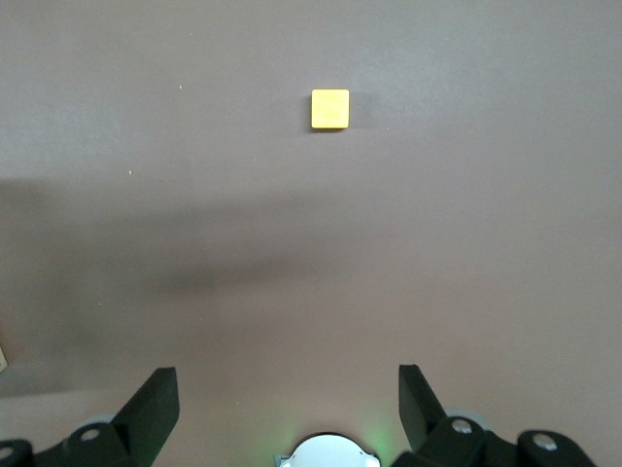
Would the yellow block at column 328, row 102 go between two walls 3.6 inches apart?
A) No
B) Yes
B
